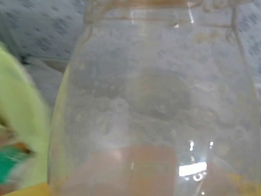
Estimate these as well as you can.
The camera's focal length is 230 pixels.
Query: Which of the point at <38, 112> and the point at <9, 68> is at the front, depth-wise?
Result: point at <38, 112>
Query: At what distance from the camera does the point at <48, 40> appear (centimetres)? Roughly is fine. Leave out the unit.
Result: 58
Query: 11 centimetres: is the point at <2, 169> farther than that from the camera?
Result: Yes
Query: whats closer to the camera the point at <49, 10> or the point at <40, 54>
Result: point at <49, 10>
Query: How much distance separates the camera from the point at <42, 130> (centimetres)? Roughly is fine. Leave out the unit.
Result: 18
Query: The point at <49, 10> is how far from the point at <9, 68> (centimetres)? Roughly is fine. Leave out the unit.
Result: 33
Query: What's the 3D distance the point at <2, 169> to the point at <48, 40> (centimetres)? Roughly is fine. Leave out the unit.
Result: 42
